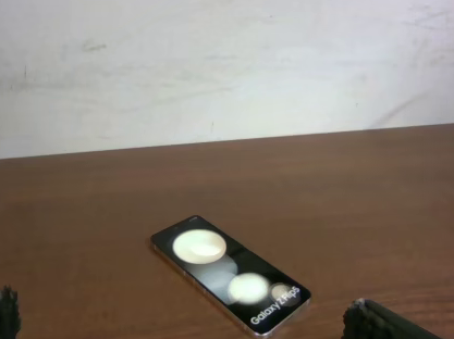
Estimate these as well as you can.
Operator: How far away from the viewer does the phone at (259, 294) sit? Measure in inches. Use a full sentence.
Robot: The photo places the phone at (259, 294) at a depth of 12.4 inches.
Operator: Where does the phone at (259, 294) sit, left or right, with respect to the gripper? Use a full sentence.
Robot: Compared with the jaws, the phone at (259, 294) is off to the right.
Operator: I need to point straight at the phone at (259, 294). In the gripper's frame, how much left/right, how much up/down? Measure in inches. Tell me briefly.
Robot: The gripper should go 2.5 inches right and 5.9 inches down.
